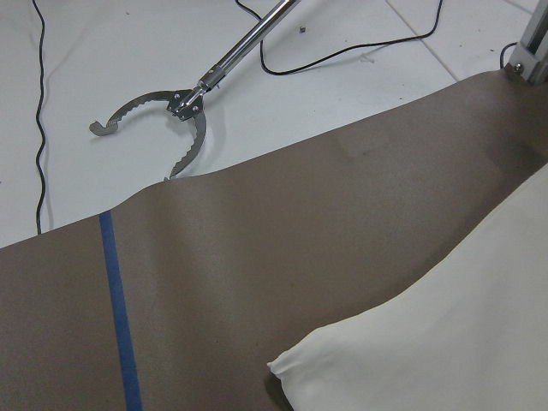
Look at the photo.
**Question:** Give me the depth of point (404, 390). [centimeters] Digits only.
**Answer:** 23.6

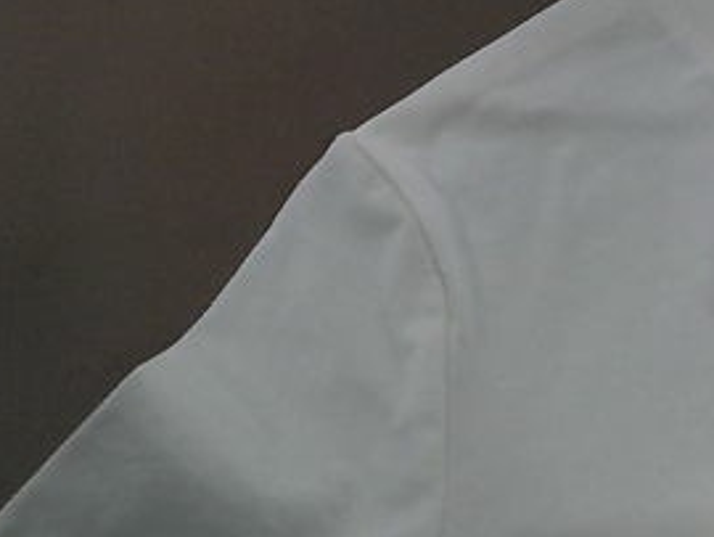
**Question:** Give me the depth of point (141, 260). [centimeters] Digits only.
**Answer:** 38.2

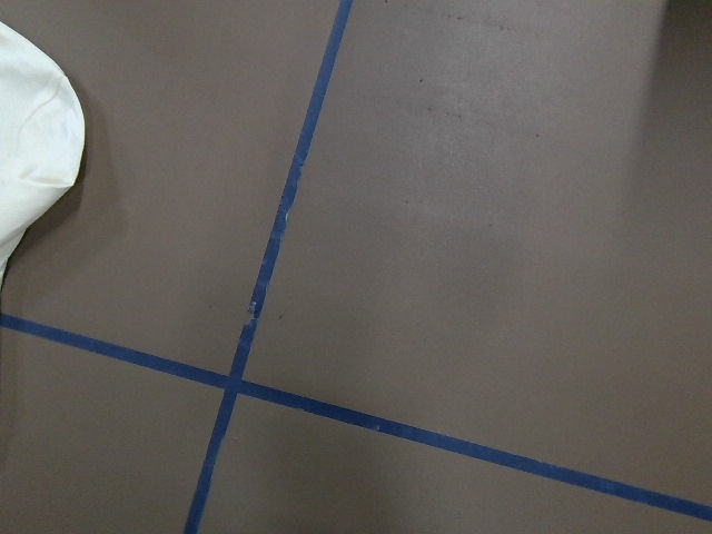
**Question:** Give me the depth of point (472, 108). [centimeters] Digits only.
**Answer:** 40.2

